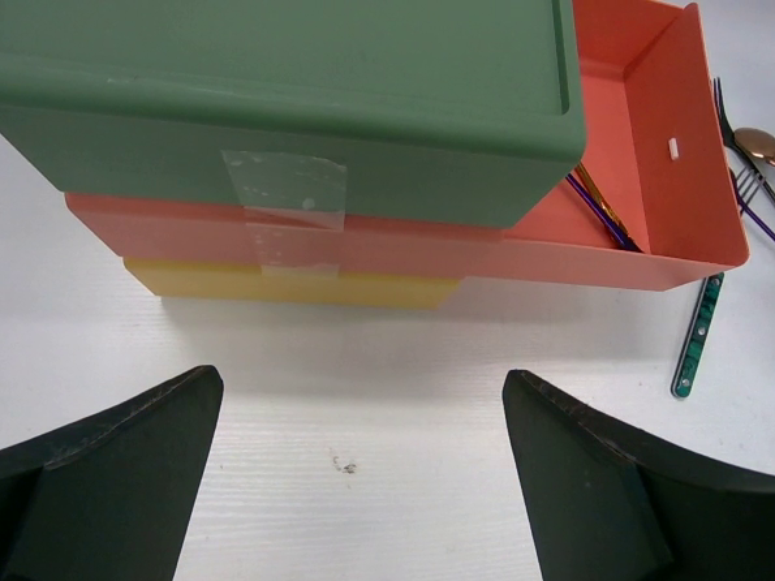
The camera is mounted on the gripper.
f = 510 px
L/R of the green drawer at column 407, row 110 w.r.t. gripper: right
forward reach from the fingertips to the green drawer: 7.3 cm
